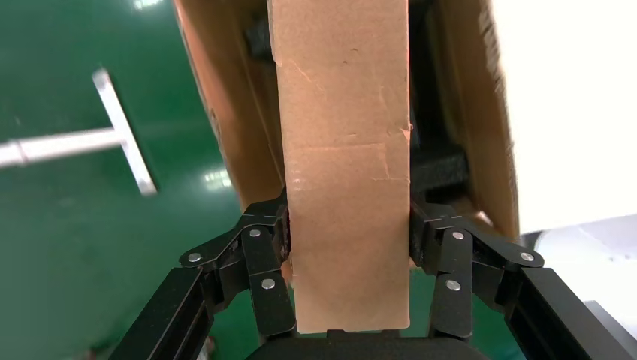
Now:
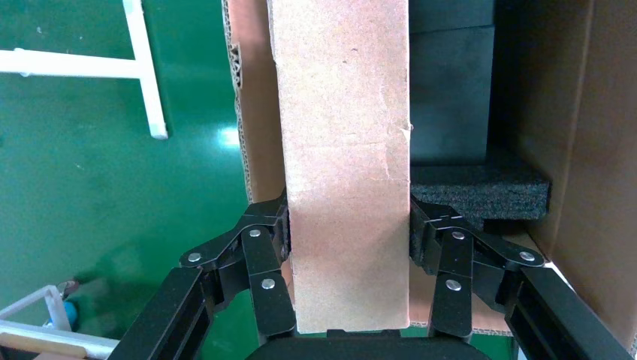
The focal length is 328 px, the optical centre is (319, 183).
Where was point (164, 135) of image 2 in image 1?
[153, 189]
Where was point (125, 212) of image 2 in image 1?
[128, 272]
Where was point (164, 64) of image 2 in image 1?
[142, 127]
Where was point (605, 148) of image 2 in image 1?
[480, 121]
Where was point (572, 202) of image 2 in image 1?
[477, 163]
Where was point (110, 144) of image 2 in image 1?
[102, 210]
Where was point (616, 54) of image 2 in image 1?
[467, 59]
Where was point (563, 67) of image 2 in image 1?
[448, 70]
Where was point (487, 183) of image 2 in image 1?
[419, 164]
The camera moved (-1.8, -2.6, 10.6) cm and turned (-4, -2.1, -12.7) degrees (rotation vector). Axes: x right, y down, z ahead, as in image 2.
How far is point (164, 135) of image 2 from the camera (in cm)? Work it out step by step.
Same point in image 1: (153, 189)
Lens distortion: small
Corrected for the turn = (153, 189) rotated by (4, 2.1, 12.7) degrees = (172, 131)
Parallax in x = 172 - 164 = 8 px, too small to triangulate
Estimated depth ≈ 134.1 cm
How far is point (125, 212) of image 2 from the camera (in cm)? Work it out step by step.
Same point in image 1: (128, 272)
Lens distortion: small
Corrected for the turn = (128, 272) rotated by (4, 2.1, 12.7) degrees = (134, 205)
Parallax in x = 134 - 125 = 9 px, too small to triangulate
Estimated depth ≈ 157.4 cm
